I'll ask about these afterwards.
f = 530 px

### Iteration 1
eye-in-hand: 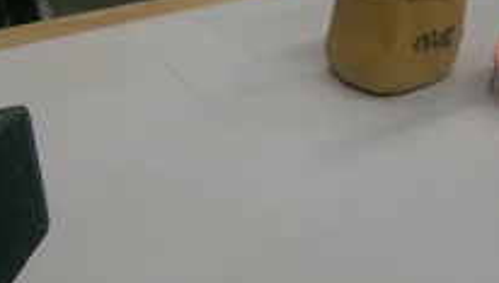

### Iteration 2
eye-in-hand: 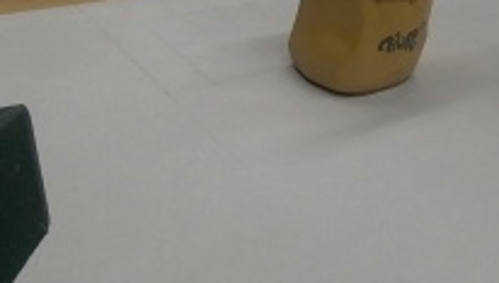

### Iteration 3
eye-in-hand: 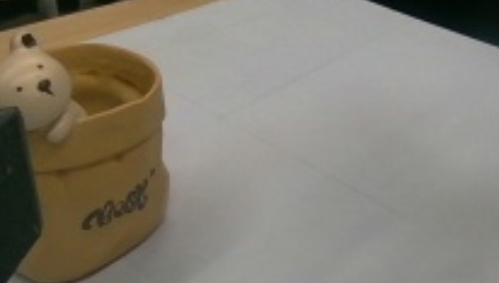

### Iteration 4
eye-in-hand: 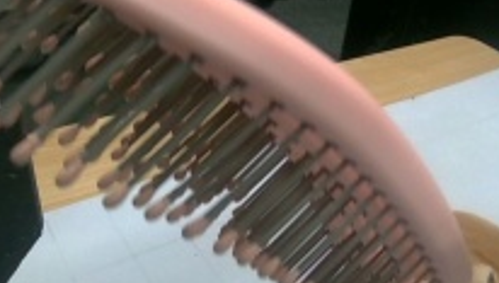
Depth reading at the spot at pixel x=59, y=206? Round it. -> roughly 29 centimeters
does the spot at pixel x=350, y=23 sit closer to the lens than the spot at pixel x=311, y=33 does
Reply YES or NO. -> YES
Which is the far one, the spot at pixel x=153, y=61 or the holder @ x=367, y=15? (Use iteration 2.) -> the spot at pixel x=153, y=61
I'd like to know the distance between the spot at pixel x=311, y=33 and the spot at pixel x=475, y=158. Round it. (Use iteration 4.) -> roughly 187 centimeters
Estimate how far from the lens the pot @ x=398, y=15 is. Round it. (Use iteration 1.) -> roughly 28 centimeters
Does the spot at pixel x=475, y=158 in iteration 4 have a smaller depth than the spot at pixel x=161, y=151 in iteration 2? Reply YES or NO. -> NO
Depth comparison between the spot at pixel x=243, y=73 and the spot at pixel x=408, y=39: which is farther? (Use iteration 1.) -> the spot at pixel x=243, y=73
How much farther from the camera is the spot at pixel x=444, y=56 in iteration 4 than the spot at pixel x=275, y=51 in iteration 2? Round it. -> 17 centimeters
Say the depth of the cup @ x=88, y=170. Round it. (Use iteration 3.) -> roughly 20 centimeters
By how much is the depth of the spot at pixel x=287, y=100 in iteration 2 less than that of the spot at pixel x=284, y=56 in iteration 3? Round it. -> 13 centimeters
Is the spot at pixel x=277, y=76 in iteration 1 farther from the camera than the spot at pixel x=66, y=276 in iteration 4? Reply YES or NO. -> YES
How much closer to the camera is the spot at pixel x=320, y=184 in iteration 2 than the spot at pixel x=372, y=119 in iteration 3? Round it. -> 12 centimeters
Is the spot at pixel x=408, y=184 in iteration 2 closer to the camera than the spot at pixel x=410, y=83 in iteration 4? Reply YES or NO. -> YES
